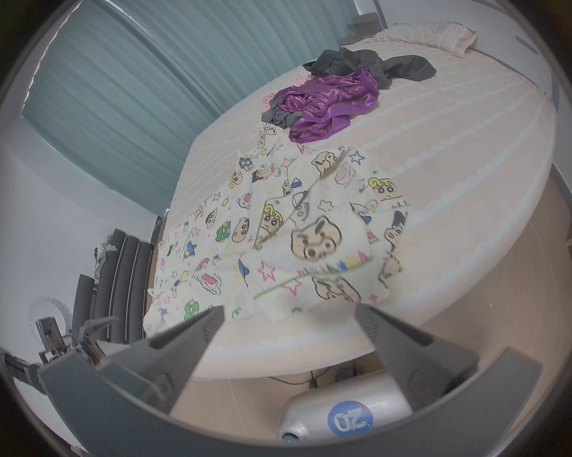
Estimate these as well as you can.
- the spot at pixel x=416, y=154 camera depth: 18.4 centimeters
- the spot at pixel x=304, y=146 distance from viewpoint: 28.7 centimeters
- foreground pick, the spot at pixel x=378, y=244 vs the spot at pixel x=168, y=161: the spot at pixel x=378, y=244
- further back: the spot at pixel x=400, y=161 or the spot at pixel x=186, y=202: the spot at pixel x=186, y=202
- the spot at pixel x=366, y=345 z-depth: 13.4 centimeters
